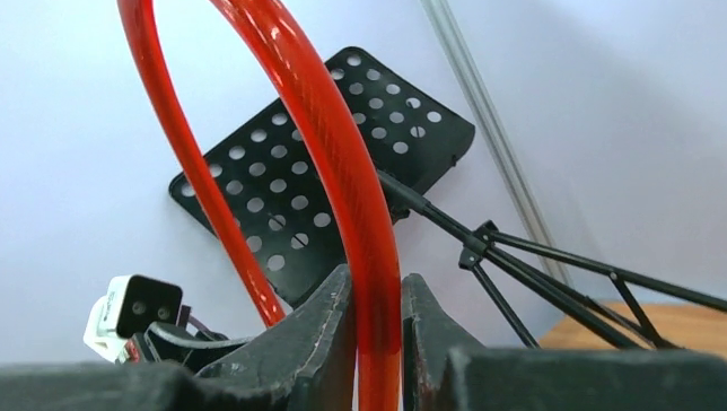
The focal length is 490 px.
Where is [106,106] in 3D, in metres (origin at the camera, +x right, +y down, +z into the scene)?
(-0.339, -0.130, 0.669)

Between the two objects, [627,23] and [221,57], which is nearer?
[627,23]

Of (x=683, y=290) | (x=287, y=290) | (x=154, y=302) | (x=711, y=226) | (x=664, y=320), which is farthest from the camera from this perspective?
(x=664, y=320)

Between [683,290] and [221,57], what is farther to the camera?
[221,57]

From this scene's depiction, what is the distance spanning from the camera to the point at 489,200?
905 mm

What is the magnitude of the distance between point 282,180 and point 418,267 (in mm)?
279

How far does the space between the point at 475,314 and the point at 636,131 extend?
39.8cm

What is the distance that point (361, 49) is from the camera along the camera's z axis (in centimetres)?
83.3

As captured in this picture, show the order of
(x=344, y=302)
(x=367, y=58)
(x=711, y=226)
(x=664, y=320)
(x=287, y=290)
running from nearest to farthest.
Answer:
1. (x=344, y=302)
2. (x=287, y=290)
3. (x=711, y=226)
4. (x=664, y=320)
5. (x=367, y=58)

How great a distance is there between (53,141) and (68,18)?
16.6 centimetres

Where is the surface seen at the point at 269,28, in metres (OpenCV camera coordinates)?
(-0.021, -0.039, 0.110)

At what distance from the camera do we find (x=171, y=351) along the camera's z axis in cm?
27.2

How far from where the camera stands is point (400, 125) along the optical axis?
0.759 m

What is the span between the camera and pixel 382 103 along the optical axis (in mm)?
781

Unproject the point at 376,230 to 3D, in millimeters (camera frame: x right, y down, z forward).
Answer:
(3, 6, 119)

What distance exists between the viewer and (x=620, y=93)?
0.689 m

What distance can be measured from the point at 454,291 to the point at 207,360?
63.2 cm

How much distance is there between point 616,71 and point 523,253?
380 millimetres

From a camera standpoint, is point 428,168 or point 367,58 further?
point 367,58

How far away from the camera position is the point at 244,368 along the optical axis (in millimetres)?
75

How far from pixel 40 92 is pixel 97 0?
0.147 metres

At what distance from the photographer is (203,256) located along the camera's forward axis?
0.688 metres

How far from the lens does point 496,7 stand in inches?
31.78
